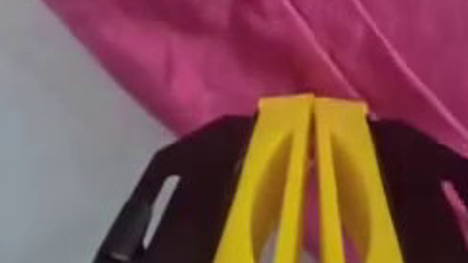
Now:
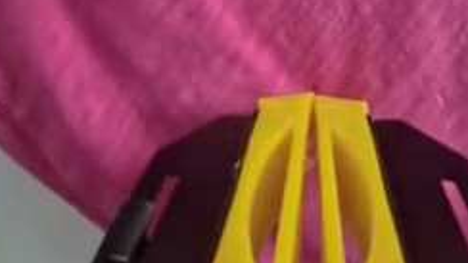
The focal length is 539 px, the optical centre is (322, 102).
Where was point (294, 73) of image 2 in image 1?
out of view
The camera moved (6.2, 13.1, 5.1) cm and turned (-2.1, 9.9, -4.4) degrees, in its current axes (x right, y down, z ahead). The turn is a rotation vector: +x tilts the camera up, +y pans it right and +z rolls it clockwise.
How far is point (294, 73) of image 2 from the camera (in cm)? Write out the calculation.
Match in image 1: out of view, so can't triangulate
Depth ≈ 21.8 cm
